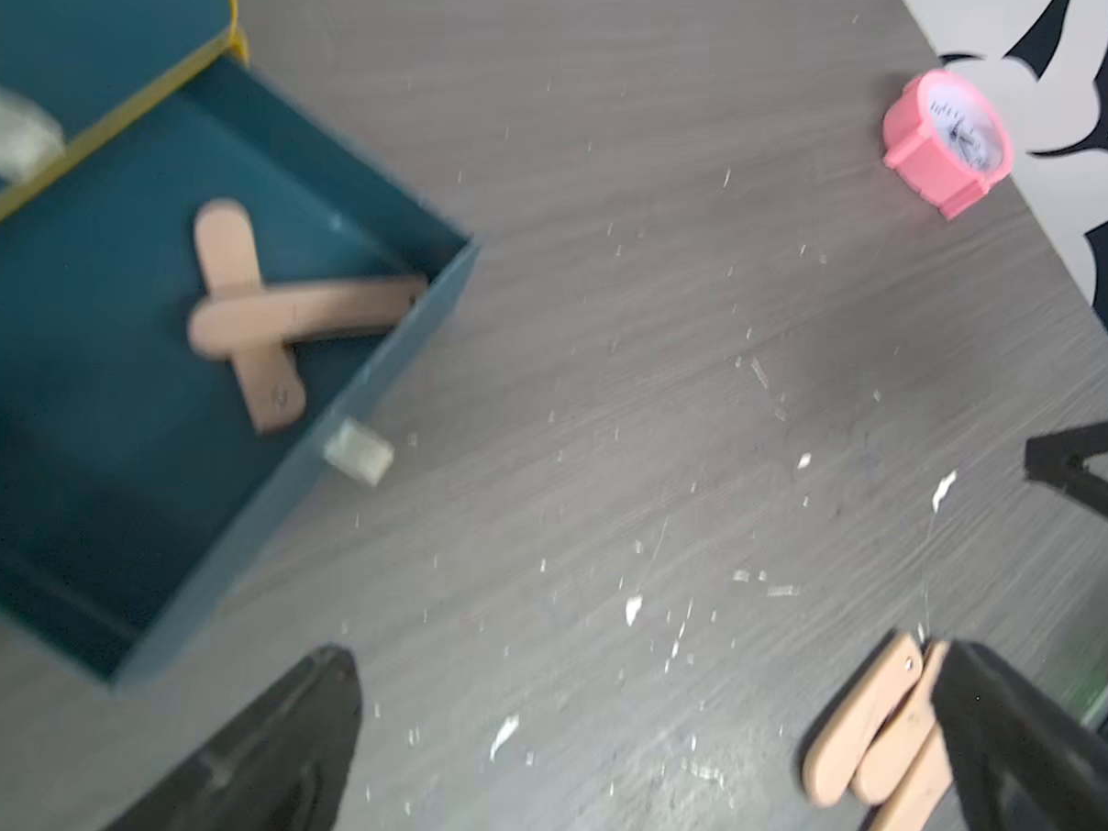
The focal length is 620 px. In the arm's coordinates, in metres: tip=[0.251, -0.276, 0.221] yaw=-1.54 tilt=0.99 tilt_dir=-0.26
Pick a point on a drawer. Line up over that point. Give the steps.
Drawer: at (18, 421)
Going straight down, the gripper lands at: (446, 671)
Offset right in the image ≈ -0.170 m
Offset up in the image ≈ 0.081 m
Image right, in the arm's axes = (cos(yaw), sin(yaw)) = (cos(-1.54), sin(-1.54)) = (0.031, -1.000)
Image up, in the arm's axes = (-sin(yaw), cos(yaw)) = (1.000, 0.031)
Move = offset right × image right + offset up × image up = -0.170 × (0.031, -1.000) + 0.081 × (1.000, 0.031) = (0.076, 0.173) m
Target = tip + move = (0.251, -0.276) + (0.076, 0.173) = (0.327, -0.103) m
Length of the move = √(0.076² + 0.173²) = 0.189 m
Lined up to begin with (within 0.02 m)? 0.189 ≥ 0.02, so no
